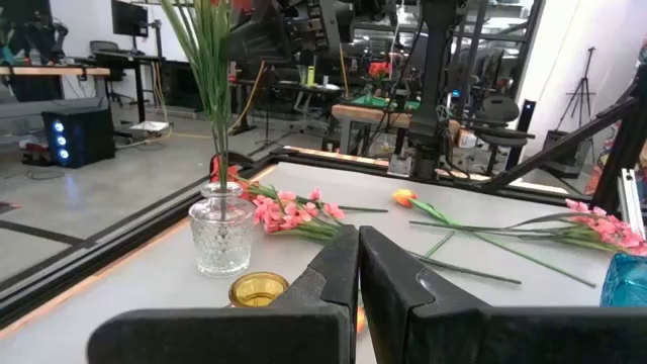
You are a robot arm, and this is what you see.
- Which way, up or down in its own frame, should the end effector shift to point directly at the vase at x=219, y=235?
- down
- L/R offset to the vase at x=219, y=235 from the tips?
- 5.0 in to the left
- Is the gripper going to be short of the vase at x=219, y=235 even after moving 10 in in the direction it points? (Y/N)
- N
